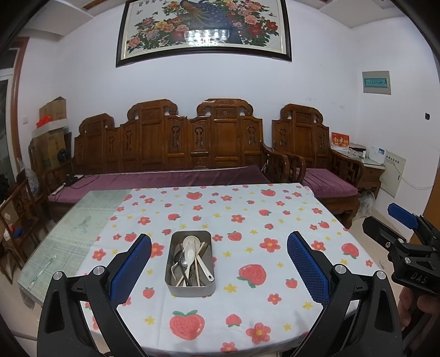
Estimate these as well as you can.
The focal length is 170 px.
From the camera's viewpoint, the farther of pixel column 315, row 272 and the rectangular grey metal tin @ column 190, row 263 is the rectangular grey metal tin @ column 190, row 263.
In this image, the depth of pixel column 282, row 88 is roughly one hundred forty centimetres.
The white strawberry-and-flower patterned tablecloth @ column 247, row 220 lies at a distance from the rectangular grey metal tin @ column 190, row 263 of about thirty-one centimetres.
